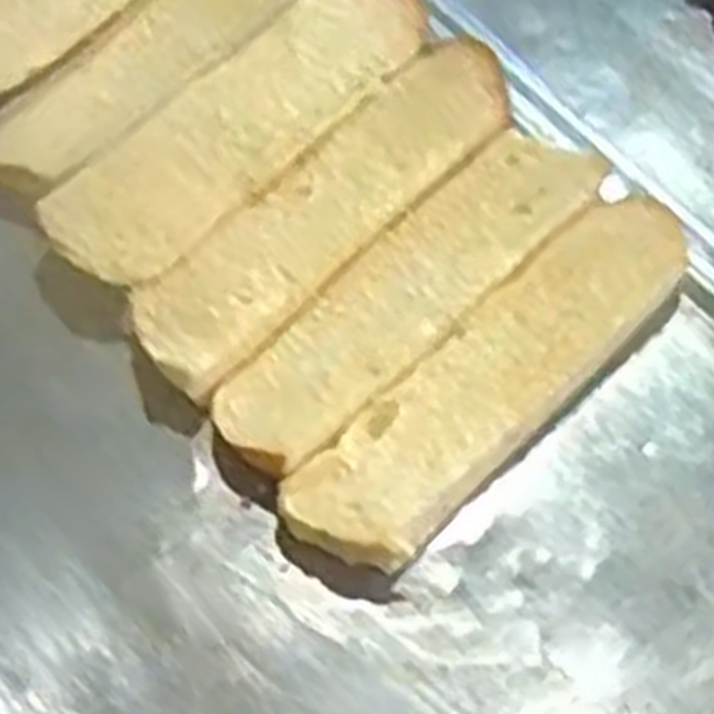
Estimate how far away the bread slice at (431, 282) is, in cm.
45.8
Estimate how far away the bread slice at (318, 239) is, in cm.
46.5
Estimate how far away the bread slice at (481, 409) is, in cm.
44.6
